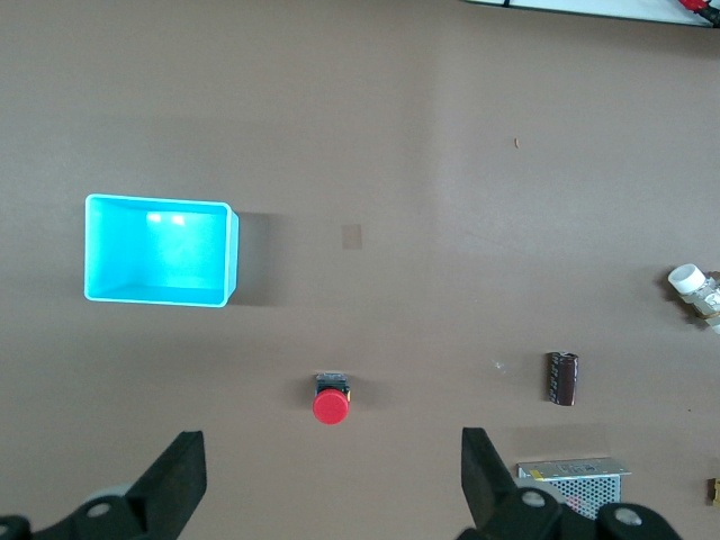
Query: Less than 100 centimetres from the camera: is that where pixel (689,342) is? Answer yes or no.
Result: Yes.
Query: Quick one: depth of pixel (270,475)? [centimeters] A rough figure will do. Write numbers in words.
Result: Fifty-four centimetres.
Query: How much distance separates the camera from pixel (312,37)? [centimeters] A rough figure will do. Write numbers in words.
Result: Fifty centimetres.
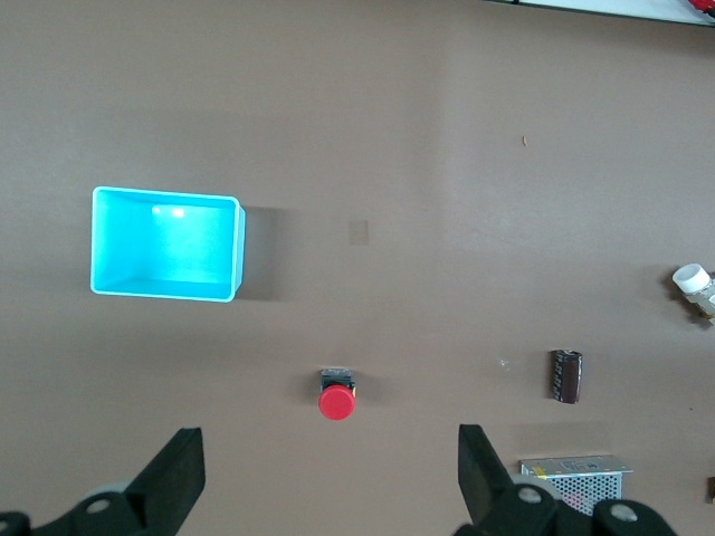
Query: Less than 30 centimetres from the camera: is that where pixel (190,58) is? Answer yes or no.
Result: No.
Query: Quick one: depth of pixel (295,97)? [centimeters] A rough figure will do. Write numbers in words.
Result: Fifty centimetres.
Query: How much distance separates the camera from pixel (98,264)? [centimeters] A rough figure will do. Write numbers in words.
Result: Forty-four centimetres.
